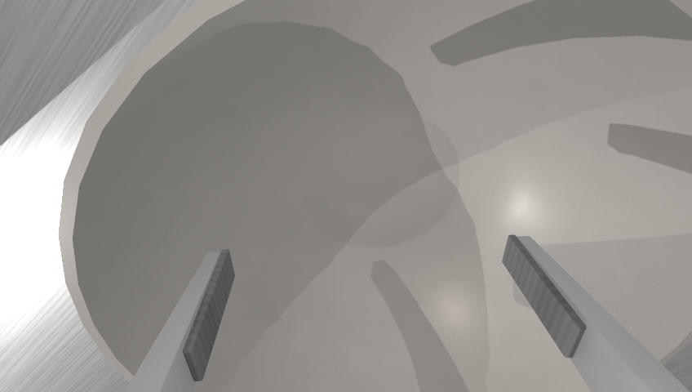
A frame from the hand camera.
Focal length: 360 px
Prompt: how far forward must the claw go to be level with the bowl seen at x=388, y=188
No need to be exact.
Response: About 7 cm, forward only.

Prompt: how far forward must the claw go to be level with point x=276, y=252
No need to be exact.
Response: About 6 cm, forward only.

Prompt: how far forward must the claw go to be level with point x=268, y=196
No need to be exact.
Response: About 6 cm, forward only.

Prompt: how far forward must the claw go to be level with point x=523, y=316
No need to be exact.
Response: About 3 cm, forward only.

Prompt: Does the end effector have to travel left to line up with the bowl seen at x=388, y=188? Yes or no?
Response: no

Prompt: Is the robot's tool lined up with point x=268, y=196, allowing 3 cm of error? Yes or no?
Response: no

